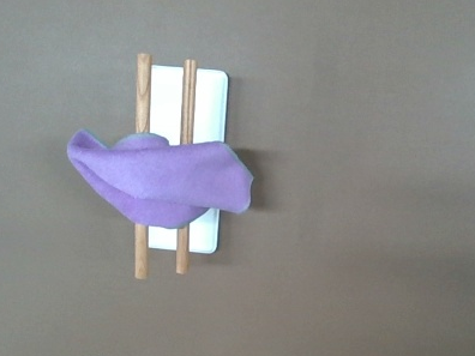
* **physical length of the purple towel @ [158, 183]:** 7 inches
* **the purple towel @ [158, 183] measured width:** 4 inches
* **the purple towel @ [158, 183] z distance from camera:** 19 inches
